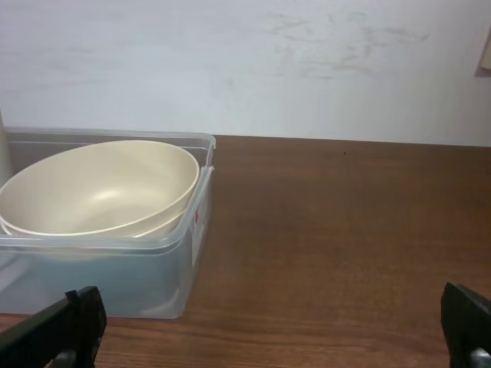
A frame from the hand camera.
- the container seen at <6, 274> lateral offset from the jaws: 191 millimetres to the left
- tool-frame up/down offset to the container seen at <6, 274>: 92 millimetres down
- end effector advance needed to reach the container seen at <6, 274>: 120 millimetres
